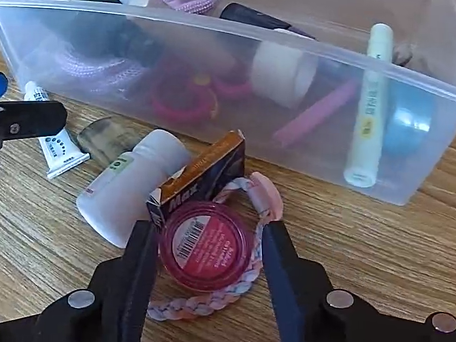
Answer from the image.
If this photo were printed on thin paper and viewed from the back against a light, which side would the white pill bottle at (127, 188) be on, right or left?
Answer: right
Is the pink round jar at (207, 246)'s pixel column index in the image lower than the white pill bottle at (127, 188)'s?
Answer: no
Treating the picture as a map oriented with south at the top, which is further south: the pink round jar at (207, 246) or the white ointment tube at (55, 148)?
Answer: the white ointment tube
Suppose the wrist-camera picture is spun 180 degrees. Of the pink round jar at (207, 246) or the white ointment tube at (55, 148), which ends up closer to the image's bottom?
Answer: the white ointment tube
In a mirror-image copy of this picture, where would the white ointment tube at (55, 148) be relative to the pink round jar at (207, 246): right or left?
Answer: right
